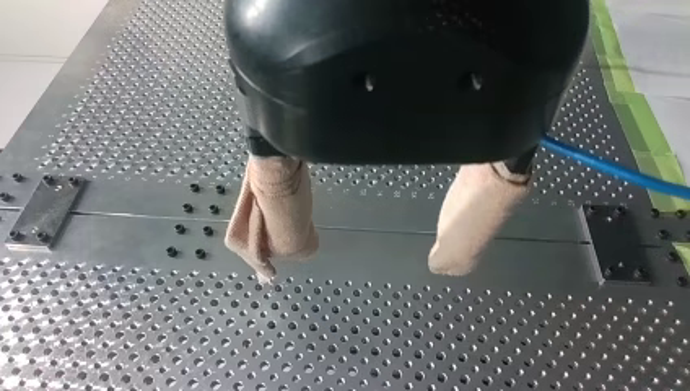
- Is the separation between the surface at (435, 321) and the camera under 100 centimetres?
- Yep.
- Determine the distance from the surface at (134, 282) to the surface at (199, 351).
- About 10.7 centimetres.
- How far are the surface at (142, 157) and the surface at (108, 222) from each other?
- About 10.2 centimetres.
- What's the range from the camera to the surface at (199, 351)?
- About 45.8 centimetres.
- From where this photo was taken, how far away is the surface at (134, 282)?
- About 50.2 centimetres.
- How much extra depth does the surface at (168, 51) have over the surface at (653, 145)?
- About 12.3 centimetres.
- Taking depth into account, what's the distance between the surface at (435, 321) and the surface at (168, 51)?
- About 57.1 centimetres.
- What depth would a depth sensor at the camera report for the surface at (108, 222)?
- About 54.9 centimetres.
